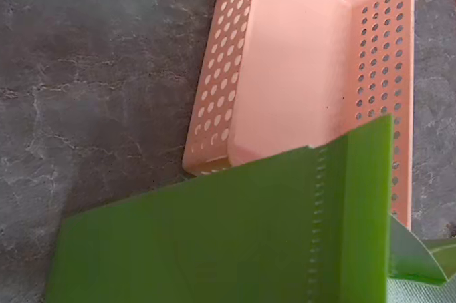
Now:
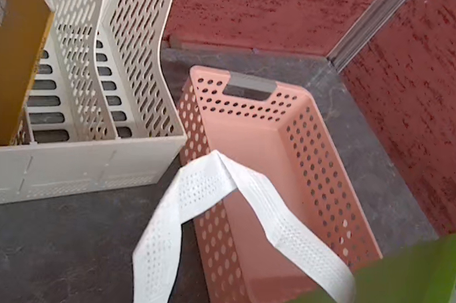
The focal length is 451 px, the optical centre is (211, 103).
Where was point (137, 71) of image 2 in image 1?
out of view
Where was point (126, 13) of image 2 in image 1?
out of view
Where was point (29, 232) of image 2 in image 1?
out of view
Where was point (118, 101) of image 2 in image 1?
out of view
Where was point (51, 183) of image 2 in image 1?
out of view
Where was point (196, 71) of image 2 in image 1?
out of view
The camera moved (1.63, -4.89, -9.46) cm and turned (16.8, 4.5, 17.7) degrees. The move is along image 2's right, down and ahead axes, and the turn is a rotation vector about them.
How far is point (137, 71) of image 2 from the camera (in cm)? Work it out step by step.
In image 1: out of view, so can't triangulate
Depth by eye ≈ 57.9 cm
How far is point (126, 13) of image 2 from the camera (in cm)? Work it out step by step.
In image 1: out of view, so can't triangulate
Depth by eye ≈ 60.2 cm
